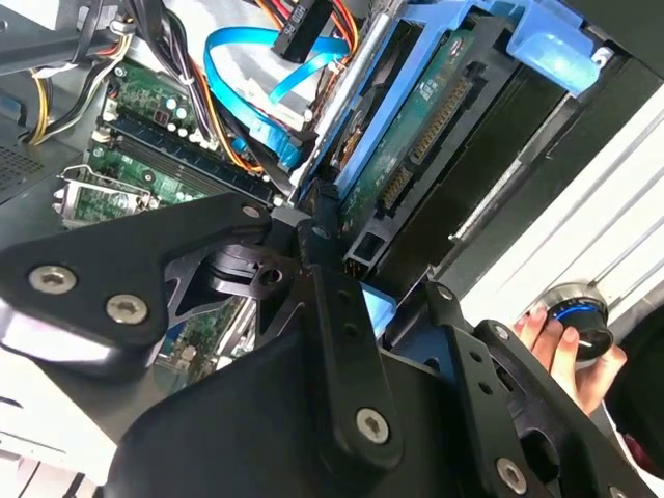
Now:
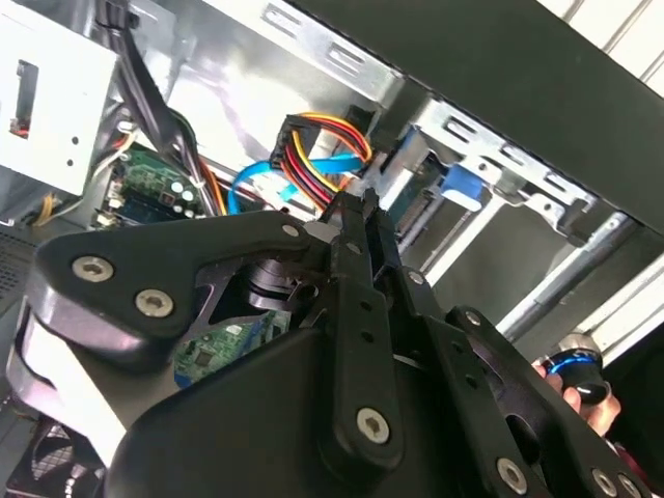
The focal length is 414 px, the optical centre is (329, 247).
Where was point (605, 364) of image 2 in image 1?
[610, 319]
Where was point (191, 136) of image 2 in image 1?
[180, 30]
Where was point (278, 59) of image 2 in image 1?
out of view
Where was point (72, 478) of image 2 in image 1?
hidden
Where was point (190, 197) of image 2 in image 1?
[184, 115]
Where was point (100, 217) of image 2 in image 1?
[94, 134]
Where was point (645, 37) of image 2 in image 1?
out of view
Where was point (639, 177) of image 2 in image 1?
out of view
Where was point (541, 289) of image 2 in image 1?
[525, 148]
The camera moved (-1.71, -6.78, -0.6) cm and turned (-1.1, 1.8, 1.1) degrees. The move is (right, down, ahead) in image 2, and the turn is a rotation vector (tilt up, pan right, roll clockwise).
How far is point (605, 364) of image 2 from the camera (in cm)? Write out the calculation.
Same point in image 1: (610, 319)
Lens distortion: small
With the camera's turn undone = (610, 319) rotated by (1.1, -1.8, -1.1) degrees = (592, 304)
Parallax in y = 304 - 364 = -60 px
Pixels from centre = 304 - 247 = 57 px
Depth = (focal length * move down - pixels from centre * move ahead) / parallax = (414 * (-6.78) - 57 * (-0.6)) / (-60) = (-2806.92 - (-34.2)) / (-60) = -2772.72 / (-60) = 46.2 cm
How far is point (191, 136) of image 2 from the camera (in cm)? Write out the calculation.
Same point in image 1: (180, 30)
Lens distortion: small
With the camera's turn undone = (180, 30) rotated by (1.1, -1.8, -1.1) degrees = (159, 20)
Parallax in y = 20 - 136 = -116 px
Pixels from centre = 20 - 247 = -227 px
Depth = (focal length * move down - pixels from centre * move ahead) / parallax = (414 * (-6.78) - (-227) * (-0.6)) / (-116) = (-2806.92 - 136.2) / (-116) = -2943.12 / (-116) = 25.4 cm
